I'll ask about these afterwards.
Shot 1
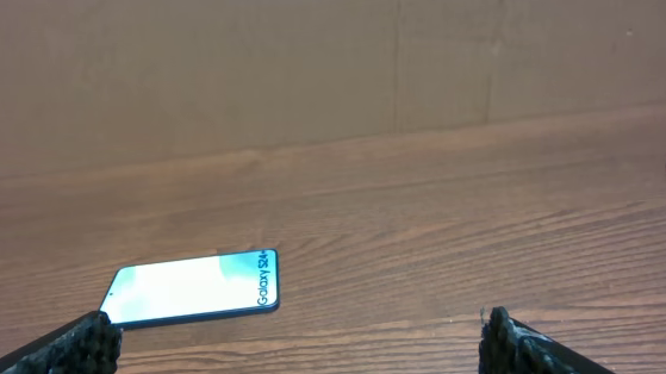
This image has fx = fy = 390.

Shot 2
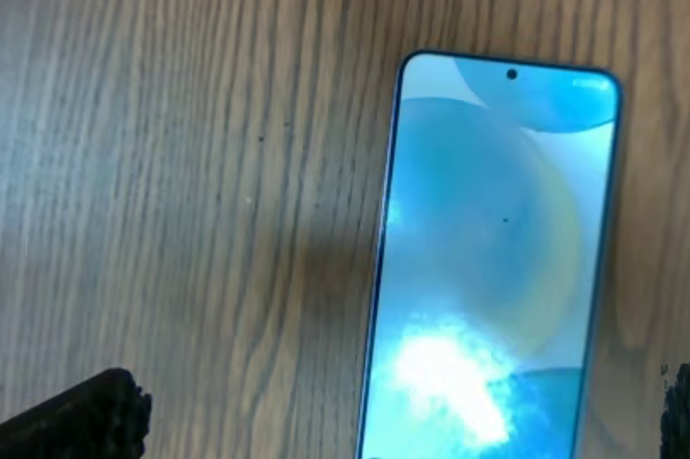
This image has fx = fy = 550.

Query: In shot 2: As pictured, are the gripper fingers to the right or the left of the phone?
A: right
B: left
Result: B
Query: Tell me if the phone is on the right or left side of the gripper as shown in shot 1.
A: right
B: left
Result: B
